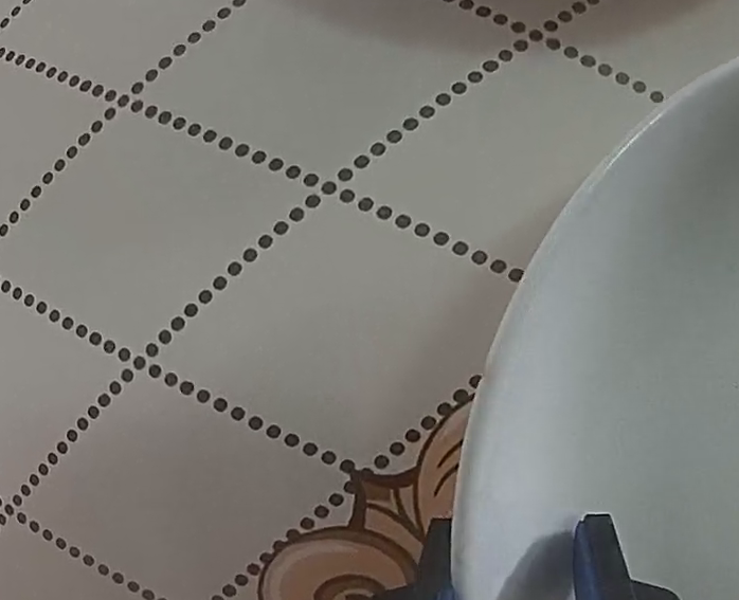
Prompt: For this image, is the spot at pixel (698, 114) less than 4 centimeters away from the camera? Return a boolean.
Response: false

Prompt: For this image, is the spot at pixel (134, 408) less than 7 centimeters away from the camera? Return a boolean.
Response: false

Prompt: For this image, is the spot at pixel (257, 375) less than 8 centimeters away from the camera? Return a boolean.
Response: false

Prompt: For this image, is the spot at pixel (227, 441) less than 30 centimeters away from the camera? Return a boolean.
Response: true

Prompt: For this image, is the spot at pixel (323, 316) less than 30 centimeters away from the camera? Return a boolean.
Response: true

